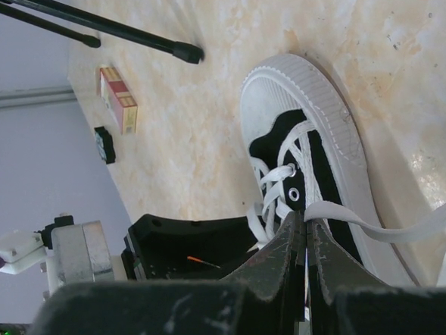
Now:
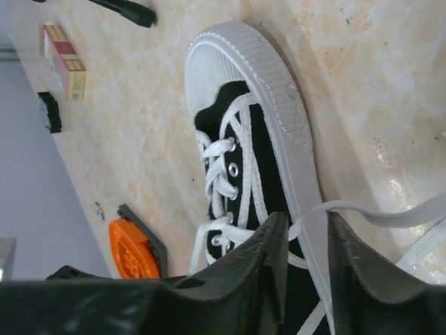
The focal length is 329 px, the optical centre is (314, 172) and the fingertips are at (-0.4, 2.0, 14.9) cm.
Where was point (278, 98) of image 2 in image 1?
[333, 124]
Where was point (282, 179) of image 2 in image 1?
[342, 201]
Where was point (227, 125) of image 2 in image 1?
[286, 152]
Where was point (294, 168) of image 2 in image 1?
[352, 190]
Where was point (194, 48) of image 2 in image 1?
[250, 82]
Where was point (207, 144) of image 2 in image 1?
[264, 170]
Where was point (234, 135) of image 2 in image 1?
[294, 161]
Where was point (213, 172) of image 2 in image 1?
[269, 196]
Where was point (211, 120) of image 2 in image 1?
[268, 148]
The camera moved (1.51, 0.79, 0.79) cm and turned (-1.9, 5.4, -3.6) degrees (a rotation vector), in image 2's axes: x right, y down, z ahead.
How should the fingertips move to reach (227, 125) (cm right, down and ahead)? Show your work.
Match in image 1: (286, 152)
Lens distortion: small
Corrected for the turn = (286, 152) rotated by (1.9, -5.4, 3.6) degrees = (256, 138)
Shift in x = 256 - 227 = 29 px
Pixels from centre = 256 - 314 = -58 px
Depth = (focal length * move right - pixels from centre * move ahead) / shift = (329 * 1.51 - (-58) * 0.79) / 29 = (496.79 - (-45.82)) / 29 = 542.61 / 29 = 18.7 cm
Right of the camera = (x - centre x) * depth / focal length = (227 - 314) * 18.7 / 329 = -4.9 cm
Down from the camera = (y - centre y) * depth / focal length = (125 - 172) * 18.7 / 329 = -2.7 cm
Offset = (right, down, depth) - fingertips = (-4.9, -2.7, 18.7) - (-0.4, 2.0, 14.9) = (-4.5, -4.7, 3.8) cm
Between the fingers? no
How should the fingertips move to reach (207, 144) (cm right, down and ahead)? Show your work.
Match in image 1: (264, 170)
Lens distortion: small
Corrected for the turn = (264, 170) rotated by (1.9, -5.4, 3.6) degrees = (232, 155)
Shift in x = 232 - 207 = 25 px
Pixels from centre = 232 - 314 = -82 px
Depth = (focal length * move right - pixels from centre * move ahead) / shift = (329 * 1.51 - (-82) * 0.79) / 25 = (496.79 - (-64.78)) / 25 = 561.57 / 25 = 22.5 cm
Right of the camera = (x - centre x) * depth / focal length = (207 - 314) * 22.5 / 329 = -7.3 cm
Down from the camera = (y - centre y) * depth / focal length = (144 - 172) * 22.5 / 329 = -1.9 cm
Offset = (right, down, depth) - fingertips = (-7.3, -1.9, 22.5) - (-0.4, 2.0, 14.9) = (-6.9, -3.9, 7.6) cm
Between the fingers? no
